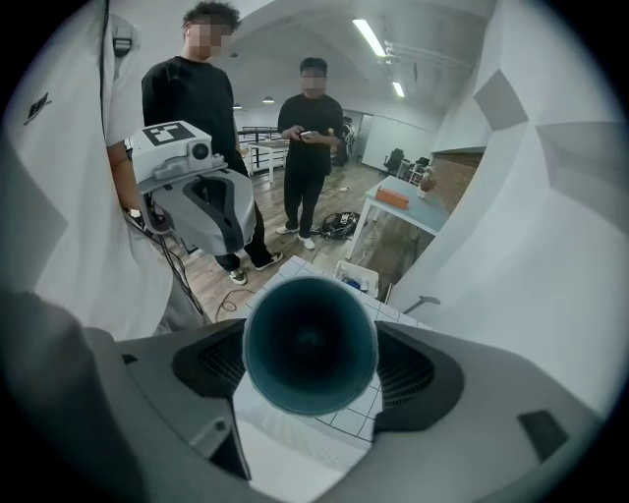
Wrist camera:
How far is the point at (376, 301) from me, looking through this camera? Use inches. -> 16.7 in
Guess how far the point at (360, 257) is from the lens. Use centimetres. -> 172.4 cm
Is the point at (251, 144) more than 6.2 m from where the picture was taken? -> No
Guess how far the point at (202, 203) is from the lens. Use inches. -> 3.6 in
